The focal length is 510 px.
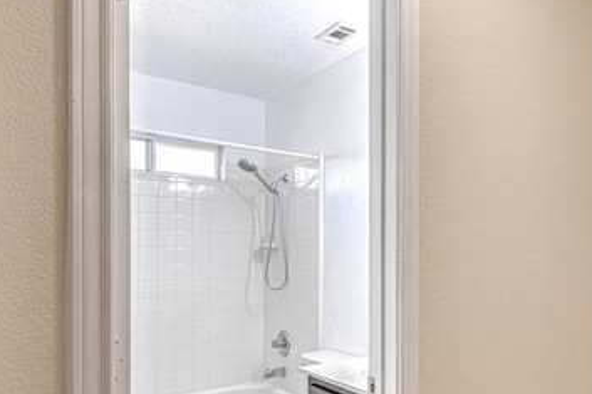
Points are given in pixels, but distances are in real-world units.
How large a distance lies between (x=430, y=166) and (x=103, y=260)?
2.75 feet

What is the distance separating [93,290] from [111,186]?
6.8 inches

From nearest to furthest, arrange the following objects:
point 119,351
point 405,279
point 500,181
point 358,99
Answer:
point 119,351, point 405,279, point 500,181, point 358,99

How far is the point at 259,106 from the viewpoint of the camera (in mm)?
4040

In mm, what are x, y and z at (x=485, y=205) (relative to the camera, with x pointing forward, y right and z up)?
(1478, 571, -23)

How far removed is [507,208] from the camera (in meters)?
1.53

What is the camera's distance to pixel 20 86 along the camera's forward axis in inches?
35.8

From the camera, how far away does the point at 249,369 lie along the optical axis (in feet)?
12.0

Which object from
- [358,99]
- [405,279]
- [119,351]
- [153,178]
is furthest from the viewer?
[153,178]

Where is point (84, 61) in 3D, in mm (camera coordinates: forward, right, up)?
(939, -329, 212)

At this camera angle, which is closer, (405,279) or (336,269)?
(405,279)

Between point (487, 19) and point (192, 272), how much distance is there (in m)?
2.61

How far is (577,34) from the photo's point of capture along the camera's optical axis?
180 cm

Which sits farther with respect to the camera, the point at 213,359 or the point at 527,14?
the point at 213,359

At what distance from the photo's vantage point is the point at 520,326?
1516 millimetres

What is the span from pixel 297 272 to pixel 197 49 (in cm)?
146

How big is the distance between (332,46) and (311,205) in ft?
3.20

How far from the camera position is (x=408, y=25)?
134cm

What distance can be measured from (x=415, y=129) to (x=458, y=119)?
0.19 metres

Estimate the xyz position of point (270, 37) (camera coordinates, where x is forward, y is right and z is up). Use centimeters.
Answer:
(294, -11, 84)

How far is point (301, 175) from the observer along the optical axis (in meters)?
3.47

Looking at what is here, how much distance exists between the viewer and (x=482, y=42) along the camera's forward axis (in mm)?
1524

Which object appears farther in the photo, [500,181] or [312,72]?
[312,72]
